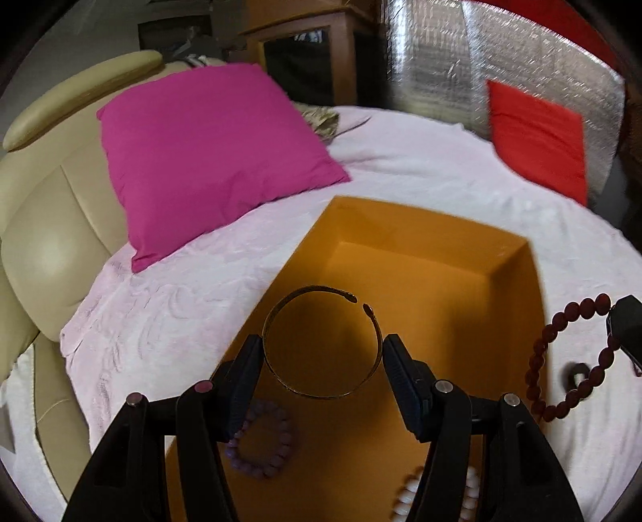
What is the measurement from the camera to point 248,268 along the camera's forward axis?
0.899 ft

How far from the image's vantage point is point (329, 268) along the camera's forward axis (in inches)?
9.83

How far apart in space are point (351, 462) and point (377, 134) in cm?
55.2

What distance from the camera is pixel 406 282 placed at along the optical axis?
0.226 meters

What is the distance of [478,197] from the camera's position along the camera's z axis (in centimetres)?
35.7

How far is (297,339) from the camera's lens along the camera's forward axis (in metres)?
0.198

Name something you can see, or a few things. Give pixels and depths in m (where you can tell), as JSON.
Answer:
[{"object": "gold open bangle", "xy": [321, 341]}, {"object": "orange box", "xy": [421, 281], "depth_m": 0.225}]

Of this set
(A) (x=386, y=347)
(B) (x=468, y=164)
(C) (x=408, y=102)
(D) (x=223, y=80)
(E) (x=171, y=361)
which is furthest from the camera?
(C) (x=408, y=102)

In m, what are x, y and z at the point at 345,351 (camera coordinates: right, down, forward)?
(0.020, 0.059, 0.186)

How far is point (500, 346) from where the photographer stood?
0.537ft

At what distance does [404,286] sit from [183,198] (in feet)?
0.968

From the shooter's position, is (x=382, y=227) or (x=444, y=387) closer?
(x=444, y=387)

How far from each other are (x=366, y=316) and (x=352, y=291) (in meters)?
0.030

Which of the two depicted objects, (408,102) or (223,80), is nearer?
(223,80)

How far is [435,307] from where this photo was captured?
20.3cm

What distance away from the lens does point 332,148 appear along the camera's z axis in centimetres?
48.6

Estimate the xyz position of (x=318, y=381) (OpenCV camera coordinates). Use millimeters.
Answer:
(-1, 78, 171)

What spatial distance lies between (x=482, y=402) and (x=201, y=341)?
0.745 ft
